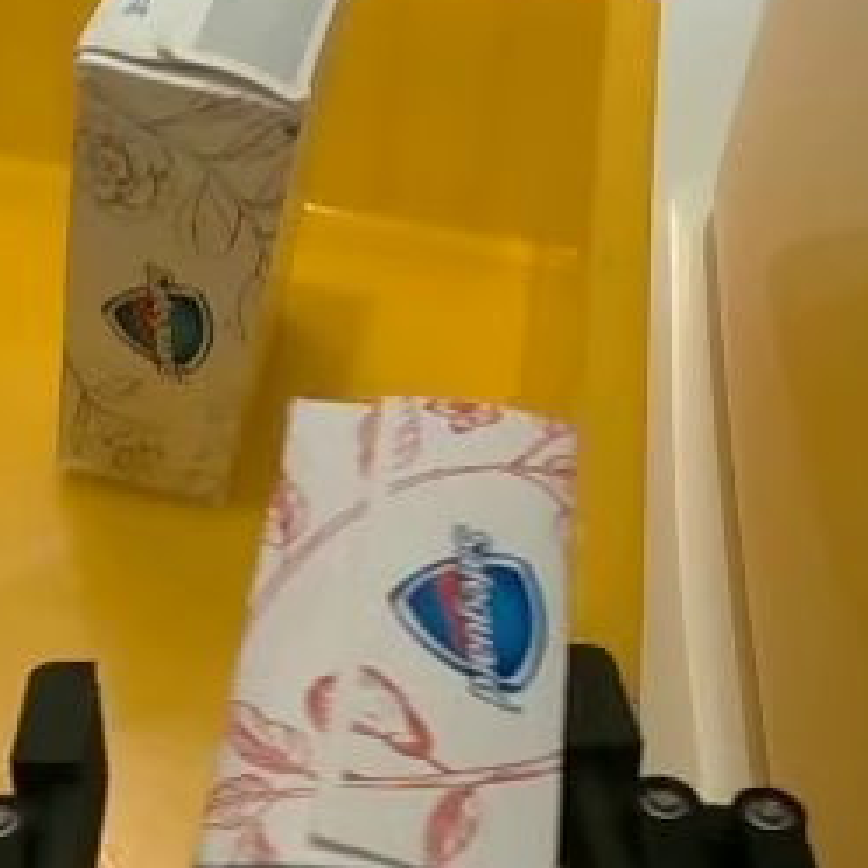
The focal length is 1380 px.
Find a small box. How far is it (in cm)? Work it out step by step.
Pixel: (215, 22)
Edge pixels: (74, 152), (289, 201)
Apparent size = √((289 − 74)² + (201 − 152)²) = 221 px
True size ≈ 3.4 cm
Depth = focal length × true size ÷ apparent size = 1380 × 3.4 ÷ 221 = 21.2 cm
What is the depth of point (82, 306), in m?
0.237
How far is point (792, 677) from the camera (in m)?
0.228
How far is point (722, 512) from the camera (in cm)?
28.6
